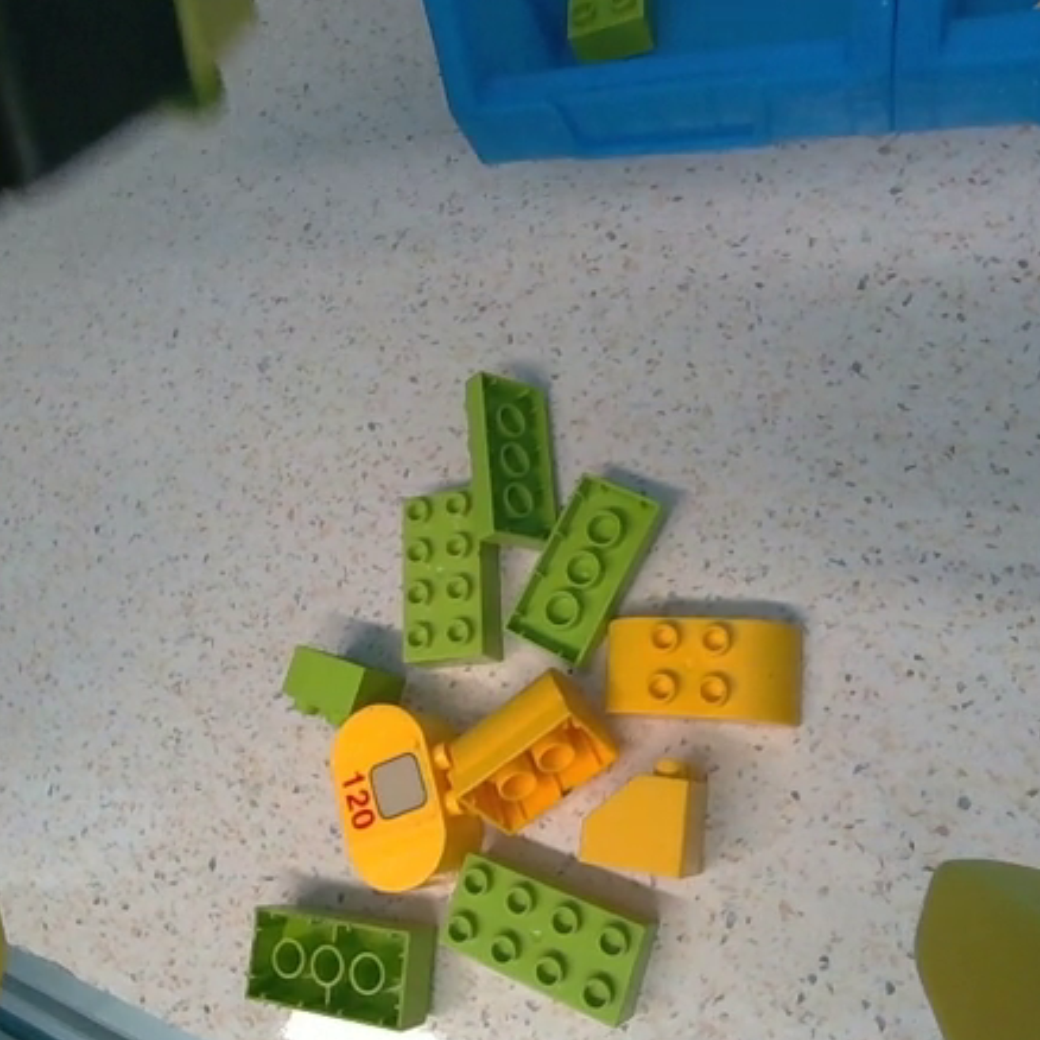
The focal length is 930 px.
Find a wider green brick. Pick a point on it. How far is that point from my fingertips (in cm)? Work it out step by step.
Where the fingertips would meet: pixel (456, 908), depth ≈ 9.3 cm
Wider green brick: pixel (362, 969), depth ≈ 31.6 cm
Forward = object depth - fingertip depth = 31.6 - 9.3 = 22.3 cm
Right of the fingertips ≈ -2.9 cm
Down from the fingertips ≈ 10.4 cm
Distance = √(forward² + right² + down²) = √(22.3² + (-2.9)² + 10.4²) = 24.8 cm
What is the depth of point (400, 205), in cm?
42.2
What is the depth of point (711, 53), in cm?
30.5
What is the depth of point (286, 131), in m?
0.47
